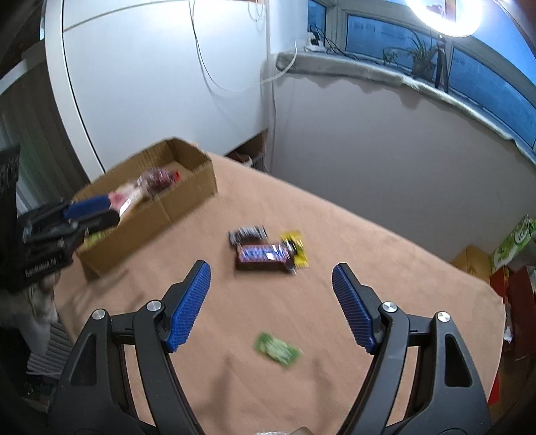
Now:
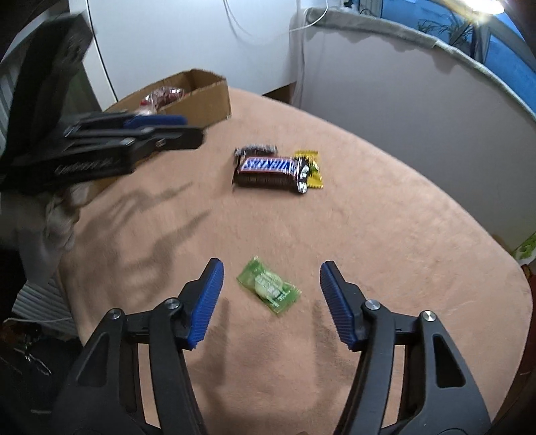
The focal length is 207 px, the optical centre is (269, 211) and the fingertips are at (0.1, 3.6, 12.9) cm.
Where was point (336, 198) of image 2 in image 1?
[319, 272]
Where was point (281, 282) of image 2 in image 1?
[286, 346]
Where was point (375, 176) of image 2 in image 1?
[350, 244]
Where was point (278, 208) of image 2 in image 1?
[274, 288]
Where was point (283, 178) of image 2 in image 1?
[275, 263]
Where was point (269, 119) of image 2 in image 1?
[254, 195]
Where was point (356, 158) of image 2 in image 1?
[333, 229]
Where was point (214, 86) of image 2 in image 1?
[202, 169]
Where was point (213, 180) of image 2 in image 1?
[215, 266]
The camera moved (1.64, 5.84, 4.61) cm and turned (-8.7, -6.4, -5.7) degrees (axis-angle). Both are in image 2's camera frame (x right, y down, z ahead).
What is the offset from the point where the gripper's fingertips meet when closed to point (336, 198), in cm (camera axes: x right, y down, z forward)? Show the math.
Same point in image 1: (319, 272)
Lens distortion: too large to triangulate
Depth ≈ 19.8 cm
Right of the camera ≈ 6.7 cm
Down from the camera ≈ -1.3 cm
From the fingertips = (right, down, depth) − fingertips = (6.7, -1.3, 19.8) − (0.1, 3.6, 12.9) = (6.6, -4.9, 6.9) cm
Would the fingertips close on that exact spot? no
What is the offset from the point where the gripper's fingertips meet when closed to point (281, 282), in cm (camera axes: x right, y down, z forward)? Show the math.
Same point in image 1: (286, 346)
Lens distortion: too large to triangulate
Depth ≈ 15.2 cm
Right of the camera ≈ 0.9 cm
Down from the camera ≈ 5.4 cm
From the fingertips = (right, down, depth) − fingertips = (0.9, 5.4, 15.2) − (0.1, 3.6, 12.9) = (0.8, 1.8, 2.3) cm
Would the fingertips close on that exact spot? no
